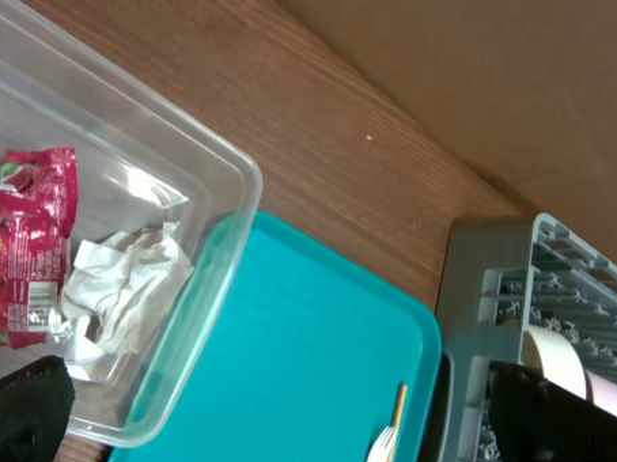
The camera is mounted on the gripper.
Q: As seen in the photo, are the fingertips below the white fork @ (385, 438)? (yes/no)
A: no
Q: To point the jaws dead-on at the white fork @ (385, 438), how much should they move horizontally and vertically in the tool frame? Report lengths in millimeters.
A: 104 right, 320 down
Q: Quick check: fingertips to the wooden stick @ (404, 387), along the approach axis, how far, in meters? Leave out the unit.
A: 0.275
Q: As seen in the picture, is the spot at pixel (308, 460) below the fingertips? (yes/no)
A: yes
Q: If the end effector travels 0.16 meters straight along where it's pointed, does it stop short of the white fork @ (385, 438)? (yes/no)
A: yes
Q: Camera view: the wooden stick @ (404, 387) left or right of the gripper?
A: right
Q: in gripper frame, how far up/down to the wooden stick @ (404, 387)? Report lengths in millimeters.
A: 292 down
